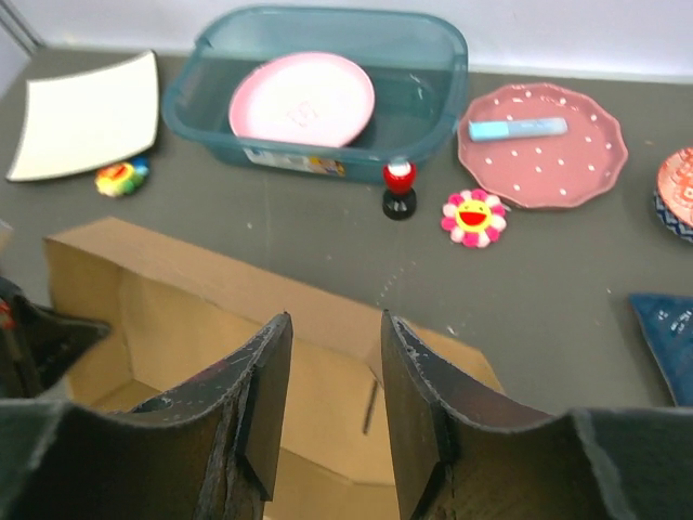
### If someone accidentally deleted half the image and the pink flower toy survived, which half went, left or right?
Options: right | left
left

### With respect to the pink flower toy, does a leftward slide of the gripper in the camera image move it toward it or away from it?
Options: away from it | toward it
away from it

